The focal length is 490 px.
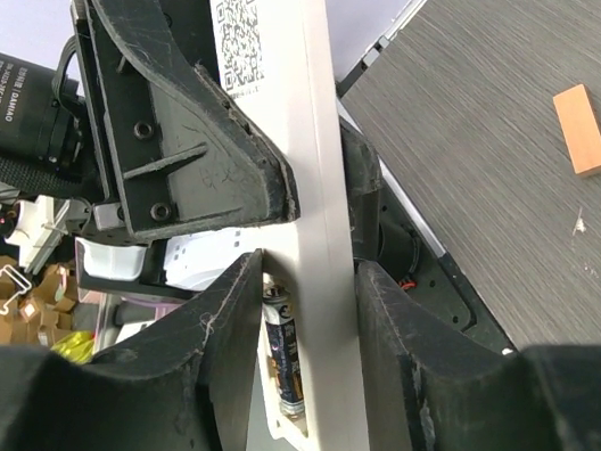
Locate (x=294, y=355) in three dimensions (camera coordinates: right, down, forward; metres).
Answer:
(-0.002, 0.039, 0.149)

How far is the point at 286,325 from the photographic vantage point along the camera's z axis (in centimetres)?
14.5

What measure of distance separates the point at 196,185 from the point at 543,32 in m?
0.417

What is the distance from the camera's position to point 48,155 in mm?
245

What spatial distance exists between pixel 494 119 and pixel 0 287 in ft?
11.797

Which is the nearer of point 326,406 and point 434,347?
point 434,347

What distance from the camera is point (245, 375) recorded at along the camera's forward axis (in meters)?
0.113

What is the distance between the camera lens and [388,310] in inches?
3.90

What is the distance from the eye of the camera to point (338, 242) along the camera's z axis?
5.45 inches

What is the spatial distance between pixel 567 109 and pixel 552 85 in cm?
3.9

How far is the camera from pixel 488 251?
1.399 feet

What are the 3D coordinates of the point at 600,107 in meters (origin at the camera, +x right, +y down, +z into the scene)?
(0.245, -0.096, 0.387)

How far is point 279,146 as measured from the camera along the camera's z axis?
130mm

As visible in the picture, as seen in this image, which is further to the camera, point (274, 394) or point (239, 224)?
point (274, 394)

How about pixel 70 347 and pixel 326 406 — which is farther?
pixel 70 347

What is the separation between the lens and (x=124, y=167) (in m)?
0.176

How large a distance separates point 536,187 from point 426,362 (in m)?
0.389
